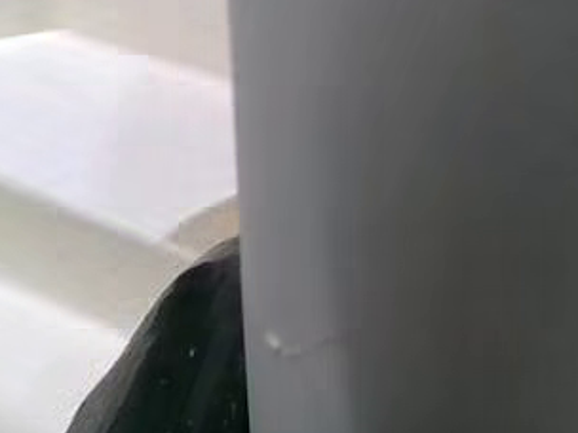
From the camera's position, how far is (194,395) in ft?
0.205

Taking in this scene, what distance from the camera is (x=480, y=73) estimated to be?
49mm

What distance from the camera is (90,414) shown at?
6.5cm

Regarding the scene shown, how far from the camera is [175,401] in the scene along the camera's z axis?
62 mm

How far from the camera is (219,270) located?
72mm

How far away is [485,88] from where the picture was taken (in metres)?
0.049

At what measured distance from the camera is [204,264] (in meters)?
0.074

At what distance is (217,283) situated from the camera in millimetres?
71
